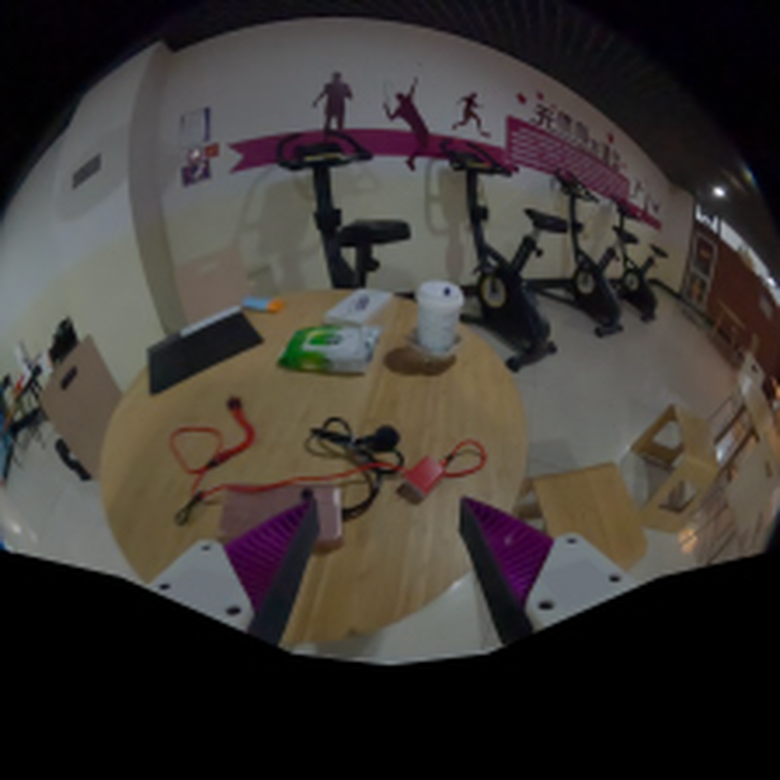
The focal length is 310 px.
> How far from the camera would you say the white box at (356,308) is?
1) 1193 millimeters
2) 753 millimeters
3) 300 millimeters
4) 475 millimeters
2) 753 millimeters
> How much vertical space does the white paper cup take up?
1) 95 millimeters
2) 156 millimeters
2) 156 millimeters
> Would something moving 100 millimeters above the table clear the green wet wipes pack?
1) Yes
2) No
1) Yes
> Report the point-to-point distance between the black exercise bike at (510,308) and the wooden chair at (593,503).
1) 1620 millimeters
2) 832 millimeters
1) 1620 millimeters
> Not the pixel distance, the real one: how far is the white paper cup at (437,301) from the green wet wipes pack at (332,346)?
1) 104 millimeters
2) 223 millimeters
2) 223 millimeters
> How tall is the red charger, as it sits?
28 millimeters
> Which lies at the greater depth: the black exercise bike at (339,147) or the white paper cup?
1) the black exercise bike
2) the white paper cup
1) the black exercise bike
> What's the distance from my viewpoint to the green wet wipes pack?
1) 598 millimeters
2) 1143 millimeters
1) 598 millimeters
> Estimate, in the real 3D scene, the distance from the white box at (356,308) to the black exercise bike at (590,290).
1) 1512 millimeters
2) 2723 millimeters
2) 2723 millimeters
